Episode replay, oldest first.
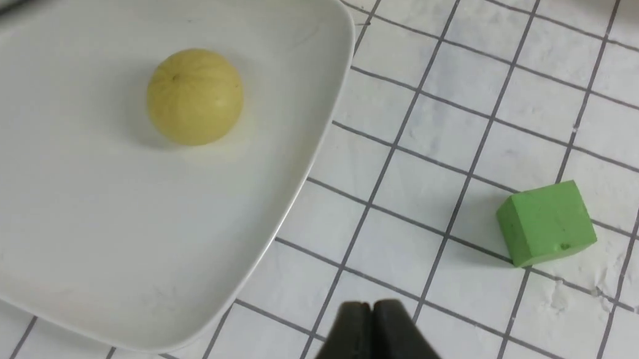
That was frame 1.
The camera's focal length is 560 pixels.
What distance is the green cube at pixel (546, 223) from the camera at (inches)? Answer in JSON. {"result_in": 10.9}
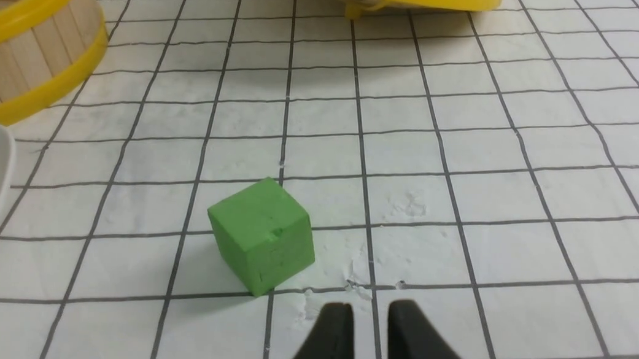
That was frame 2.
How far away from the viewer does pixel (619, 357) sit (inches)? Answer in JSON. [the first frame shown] {"result_in": 11.2}
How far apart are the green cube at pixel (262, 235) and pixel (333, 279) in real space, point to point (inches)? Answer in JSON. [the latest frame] {"result_in": 1.8}
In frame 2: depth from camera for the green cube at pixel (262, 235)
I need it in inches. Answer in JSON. {"result_in": 9.5}
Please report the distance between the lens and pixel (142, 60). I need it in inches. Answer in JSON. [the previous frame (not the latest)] {"result_in": 14.2}
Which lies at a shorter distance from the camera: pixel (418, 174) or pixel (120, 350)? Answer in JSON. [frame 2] {"result": "pixel (120, 350)"}
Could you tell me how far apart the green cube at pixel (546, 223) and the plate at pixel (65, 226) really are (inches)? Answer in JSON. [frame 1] {"result_in": 10.5}
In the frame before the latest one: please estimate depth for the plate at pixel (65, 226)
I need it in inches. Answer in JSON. {"result_in": 12.9}
